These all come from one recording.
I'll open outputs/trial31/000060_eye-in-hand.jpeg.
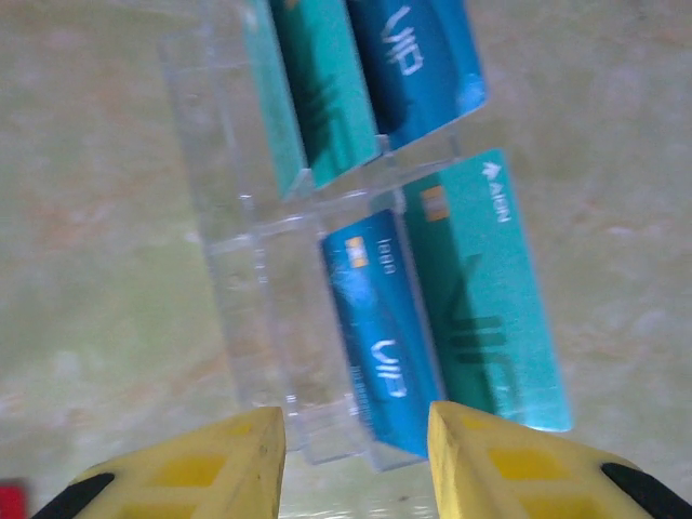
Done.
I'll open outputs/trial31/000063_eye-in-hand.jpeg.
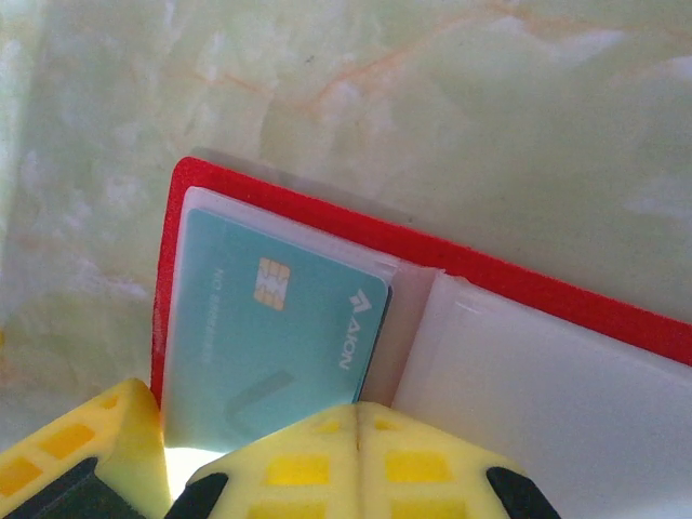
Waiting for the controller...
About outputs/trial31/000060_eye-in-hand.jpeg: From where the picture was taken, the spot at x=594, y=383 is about 9.4 inches away.
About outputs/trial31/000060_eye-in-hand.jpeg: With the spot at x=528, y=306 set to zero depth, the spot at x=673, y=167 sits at 5.1 inches.
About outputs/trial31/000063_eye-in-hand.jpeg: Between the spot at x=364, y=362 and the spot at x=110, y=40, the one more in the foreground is the spot at x=364, y=362.
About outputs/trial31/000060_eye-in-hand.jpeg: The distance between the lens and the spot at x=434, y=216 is 5.6 inches.
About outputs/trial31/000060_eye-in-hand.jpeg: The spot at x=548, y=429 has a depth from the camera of 4.9 inches.
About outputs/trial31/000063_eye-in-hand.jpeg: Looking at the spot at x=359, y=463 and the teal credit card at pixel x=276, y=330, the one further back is the teal credit card at pixel x=276, y=330.
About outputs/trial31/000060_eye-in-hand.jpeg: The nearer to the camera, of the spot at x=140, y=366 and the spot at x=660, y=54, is the spot at x=140, y=366.
